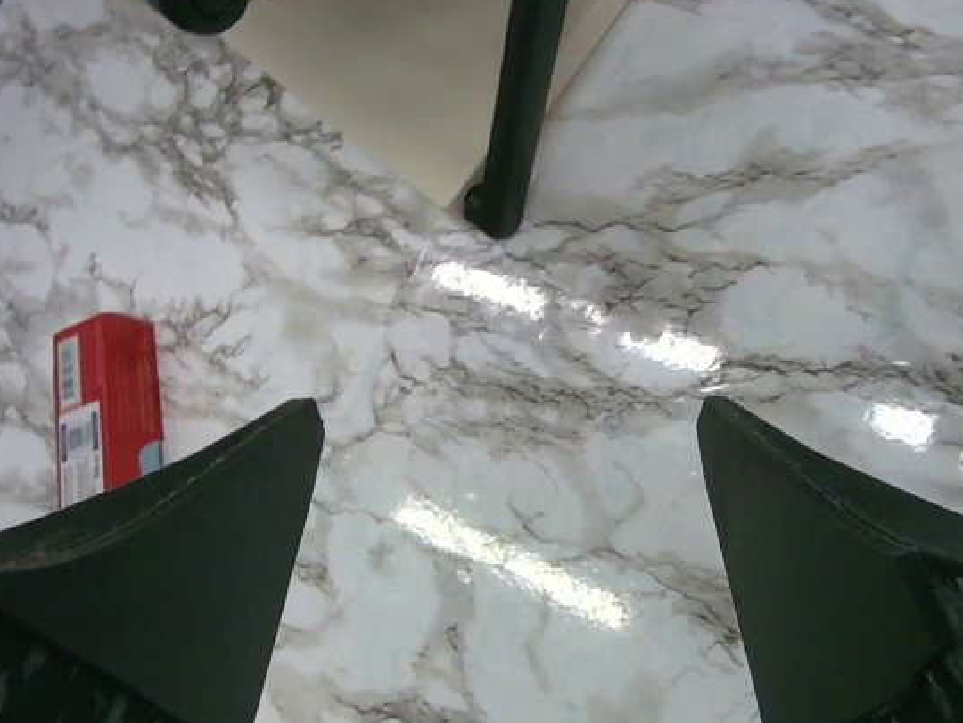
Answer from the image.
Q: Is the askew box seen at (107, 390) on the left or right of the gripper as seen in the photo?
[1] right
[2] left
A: [2] left
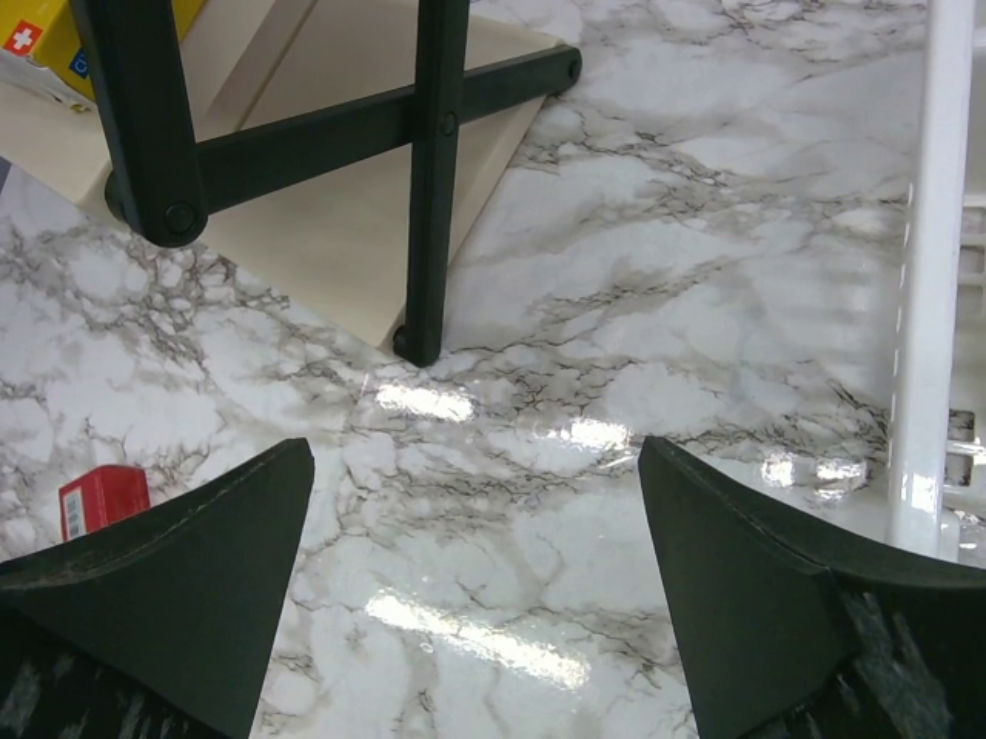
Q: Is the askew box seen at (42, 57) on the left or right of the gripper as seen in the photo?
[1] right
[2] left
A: [2] left
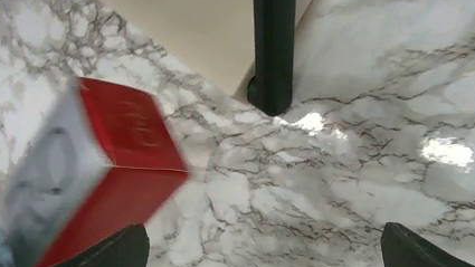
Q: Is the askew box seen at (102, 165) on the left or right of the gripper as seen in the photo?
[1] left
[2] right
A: [1] left
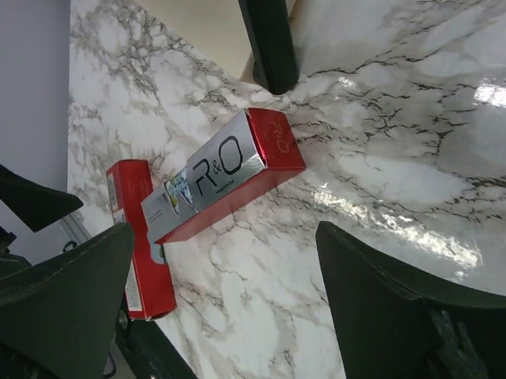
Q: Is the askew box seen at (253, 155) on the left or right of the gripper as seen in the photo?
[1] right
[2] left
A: [1] right
